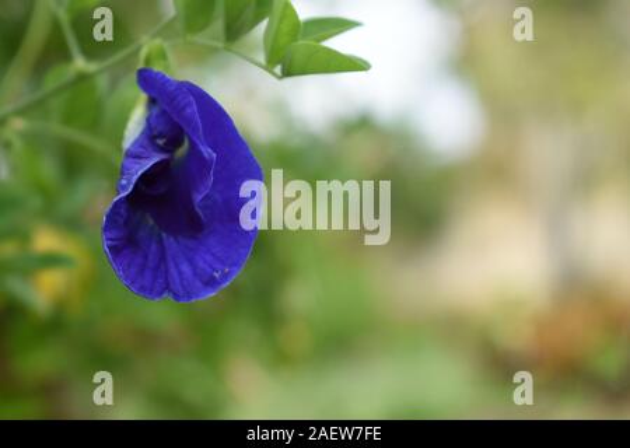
What's the camera's distance to the small green leaflet at (319, 60)? No need to be exact.
about 27 centimetres
what's the real distance the blue flower at (181, 198) to the small green leaflet at (319, 60)
No need to be exact.
about 4 centimetres
Quick one: depth of the blue flower at (181, 198)? No need to be exact.
about 27 centimetres
please estimate depth for the spot at (220, 209)
No need to be exact.
about 27 centimetres
Estimate the distance that separates the spot at (209, 277) and the spot at (209, 226). No need to be exact.
about 1 centimetre
